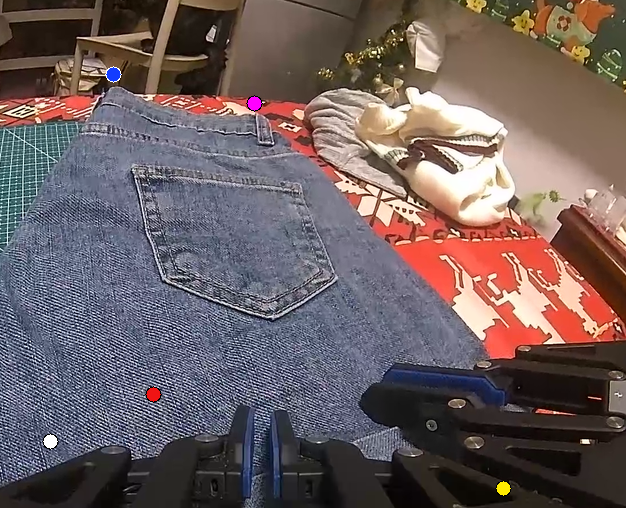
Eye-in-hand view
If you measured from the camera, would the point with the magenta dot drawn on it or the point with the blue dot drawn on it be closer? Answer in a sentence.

The point with the magenta dot drawn on it is closer to the camera.

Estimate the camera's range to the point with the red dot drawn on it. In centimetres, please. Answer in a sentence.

Its depth is about 14.6 cm.

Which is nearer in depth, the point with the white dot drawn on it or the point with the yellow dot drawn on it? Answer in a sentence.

That's the point with the yellow dot drawn on it.

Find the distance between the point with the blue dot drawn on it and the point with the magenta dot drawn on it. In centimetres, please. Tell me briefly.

Somewhere around 121.4 cm.

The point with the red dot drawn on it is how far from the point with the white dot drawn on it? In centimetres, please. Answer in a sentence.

I'd say 4.4 cm.

